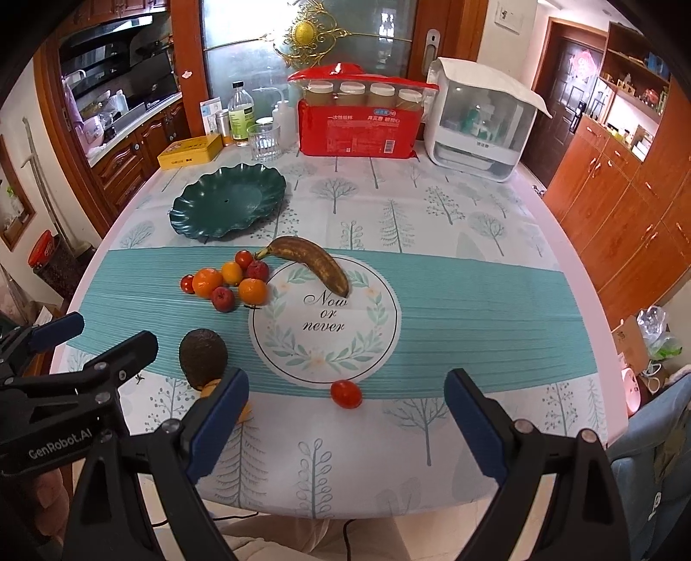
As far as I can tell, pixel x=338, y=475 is 9.5 inches from the camera.
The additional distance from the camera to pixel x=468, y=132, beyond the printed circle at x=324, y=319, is 6.2 inches.
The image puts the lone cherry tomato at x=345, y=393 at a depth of 10.6 inches.
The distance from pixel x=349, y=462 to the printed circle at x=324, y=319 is 7.2 inches.
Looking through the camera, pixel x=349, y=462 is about 9.8 inches away.
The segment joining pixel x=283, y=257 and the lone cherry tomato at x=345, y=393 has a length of 8.7 inches.
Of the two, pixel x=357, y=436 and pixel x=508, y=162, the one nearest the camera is pixel x=357, y=436.
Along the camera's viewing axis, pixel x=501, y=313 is 14.4 inches out.
